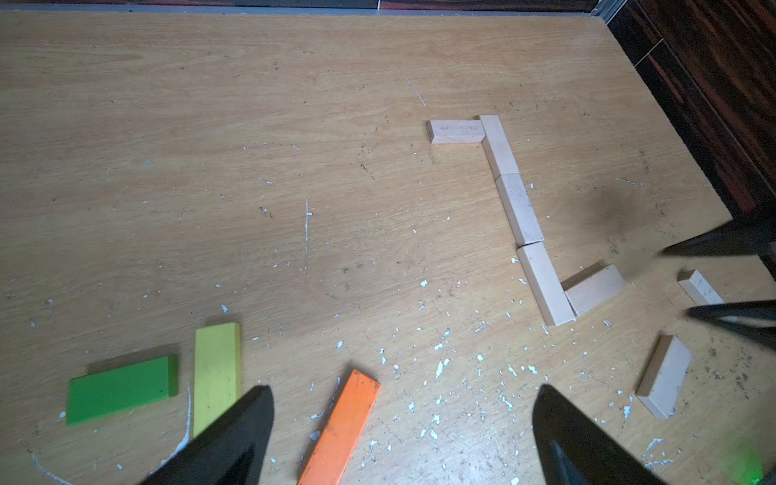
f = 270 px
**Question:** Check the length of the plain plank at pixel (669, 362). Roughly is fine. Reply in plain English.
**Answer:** around 9 centimeters

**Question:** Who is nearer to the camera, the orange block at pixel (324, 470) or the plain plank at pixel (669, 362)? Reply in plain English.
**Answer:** I'd say the orange block.

